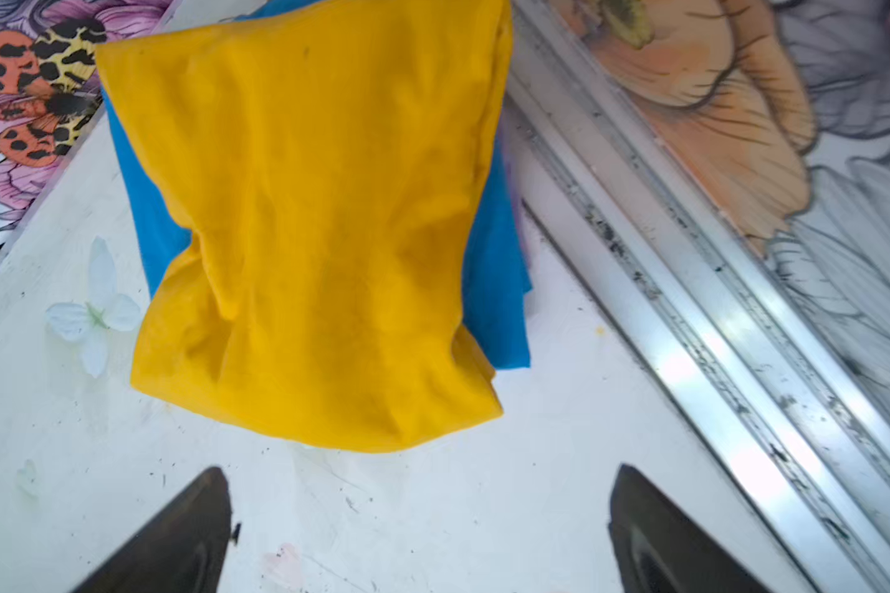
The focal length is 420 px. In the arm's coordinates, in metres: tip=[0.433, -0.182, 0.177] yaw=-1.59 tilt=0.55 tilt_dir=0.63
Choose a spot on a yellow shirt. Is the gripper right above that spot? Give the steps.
Yellow shirt: pixel (312, 123)
Going straight down, the gripper lands at: (502, 344)
Error right in the picture ~ -0.078 m
Error up in the picture ~ 0.101 m
Picture right, in the arm's axes = (cos(yaw), sin(yaw)) = (cos(-1.59), sin(-1.59)) = (-0.019, -1.000)
Picture up, in the arm's axes = (-sin(yaw), cos(yaw)) = (1.000, -0.019)
Move = error right * picture right + error up * picture up = -0.078 * (-0.019, -1.000) + 0.101 * (1.000, -0.019) = (0.102, 0.076) m
Target = tip + move = (0.433, -0.182) + (0.102, 0.076) = (0.535, -0.106) m
Length of the move = sqrt(0.102**2 + 0.076**2) = 0.127 m
Lined up (within 0.02 m)? 0.127 >= 0.02, so no
